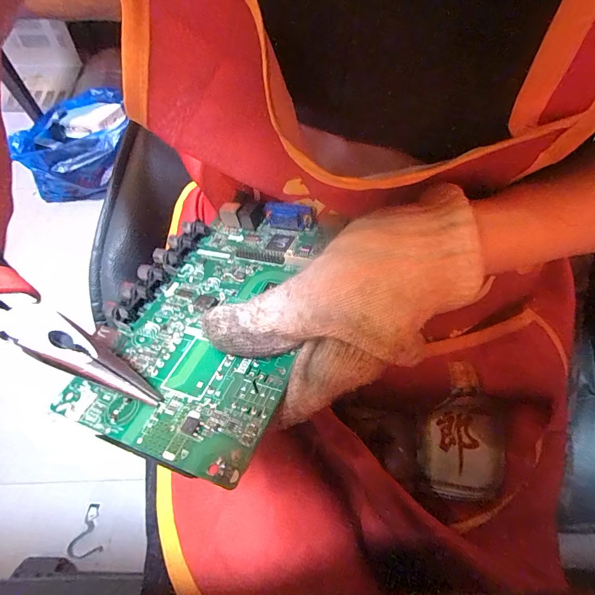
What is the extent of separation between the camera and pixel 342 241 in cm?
15.3

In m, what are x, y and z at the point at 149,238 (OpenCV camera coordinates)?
(-0.154, -0.061, 0.381)

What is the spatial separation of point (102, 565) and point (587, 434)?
81.4 centimetres

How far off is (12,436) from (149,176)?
2.436 ft

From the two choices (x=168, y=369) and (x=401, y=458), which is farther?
(x=401, y=458)

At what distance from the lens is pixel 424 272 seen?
15.0 centimetres

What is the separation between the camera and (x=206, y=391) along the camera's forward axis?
0.152m

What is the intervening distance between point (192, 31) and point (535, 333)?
0.283 meters

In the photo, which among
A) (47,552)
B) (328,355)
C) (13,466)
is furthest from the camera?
(13,466)

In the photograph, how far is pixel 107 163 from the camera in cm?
101.1

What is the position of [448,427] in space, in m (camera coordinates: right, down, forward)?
(0.113, 0.097, 0.274)

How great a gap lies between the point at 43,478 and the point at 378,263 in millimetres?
899

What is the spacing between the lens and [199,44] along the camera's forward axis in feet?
0.474

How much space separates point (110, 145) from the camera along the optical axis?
100.8cm

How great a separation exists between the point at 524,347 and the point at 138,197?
1.216 ft

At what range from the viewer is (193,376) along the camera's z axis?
0.521ft

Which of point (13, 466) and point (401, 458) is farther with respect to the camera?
point (13, 466)

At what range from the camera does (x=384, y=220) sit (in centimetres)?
15.6

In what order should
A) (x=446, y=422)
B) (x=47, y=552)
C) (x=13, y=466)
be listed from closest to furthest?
(x=446, y=422) → (x=47, y=552) → (x=13, y=466)

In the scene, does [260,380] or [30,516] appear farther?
[30,516]

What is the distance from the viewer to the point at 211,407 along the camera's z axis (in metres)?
0.146

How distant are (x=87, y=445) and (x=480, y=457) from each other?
0.816 m

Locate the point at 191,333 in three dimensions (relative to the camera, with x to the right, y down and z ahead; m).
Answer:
(-0.051, 0.017, 0.176)
